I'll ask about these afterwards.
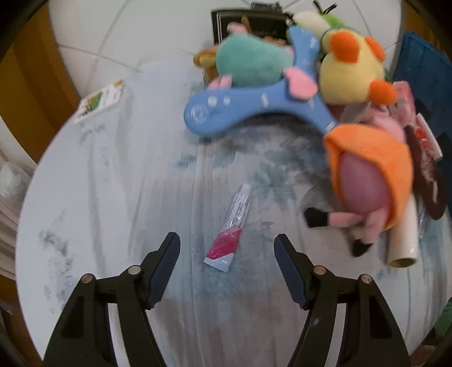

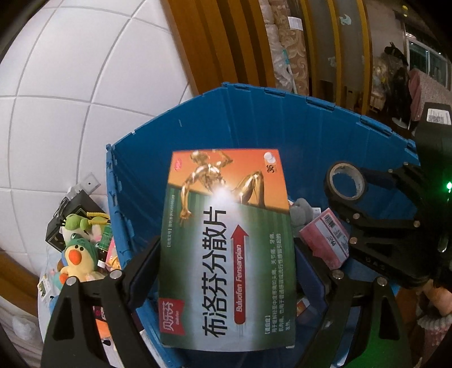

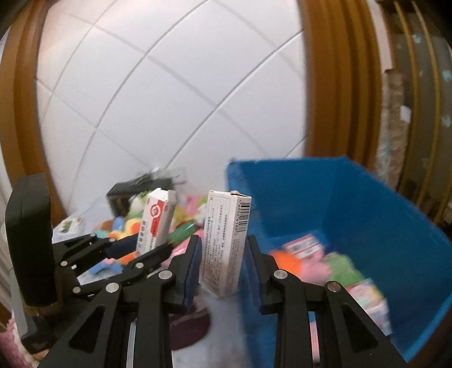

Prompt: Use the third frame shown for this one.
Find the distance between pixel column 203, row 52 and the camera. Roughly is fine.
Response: approx. 61 cm

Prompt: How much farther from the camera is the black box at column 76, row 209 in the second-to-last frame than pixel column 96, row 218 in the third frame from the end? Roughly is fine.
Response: 26 cm

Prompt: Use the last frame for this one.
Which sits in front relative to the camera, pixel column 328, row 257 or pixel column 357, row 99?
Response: pixel column 328, row 257

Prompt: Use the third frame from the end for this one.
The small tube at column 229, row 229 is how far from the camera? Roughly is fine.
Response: approx. 17 cm

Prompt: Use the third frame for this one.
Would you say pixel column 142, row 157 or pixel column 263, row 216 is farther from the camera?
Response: pixel column 142, row 157

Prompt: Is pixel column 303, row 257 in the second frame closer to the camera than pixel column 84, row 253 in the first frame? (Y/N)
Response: Y

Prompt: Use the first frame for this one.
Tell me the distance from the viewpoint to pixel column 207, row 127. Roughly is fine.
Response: approx. 19 cm

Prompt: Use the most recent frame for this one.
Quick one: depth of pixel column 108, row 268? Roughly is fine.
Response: approx. 43 cm

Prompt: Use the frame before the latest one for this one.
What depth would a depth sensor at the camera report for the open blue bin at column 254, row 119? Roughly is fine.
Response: approx. 44 cm

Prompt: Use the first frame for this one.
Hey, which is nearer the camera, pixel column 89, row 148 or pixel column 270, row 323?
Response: pixel column 270, row 323

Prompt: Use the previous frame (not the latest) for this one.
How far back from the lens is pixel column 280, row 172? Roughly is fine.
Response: approx. 12 cm

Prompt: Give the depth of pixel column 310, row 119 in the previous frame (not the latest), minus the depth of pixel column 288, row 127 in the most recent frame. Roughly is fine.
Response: -50 cm

